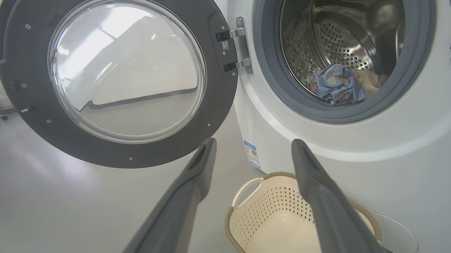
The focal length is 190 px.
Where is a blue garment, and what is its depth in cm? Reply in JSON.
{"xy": [337, 87], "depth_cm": 44.6}
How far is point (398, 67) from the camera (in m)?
0.271
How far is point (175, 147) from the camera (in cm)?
50.2
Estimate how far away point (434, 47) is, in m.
0.232
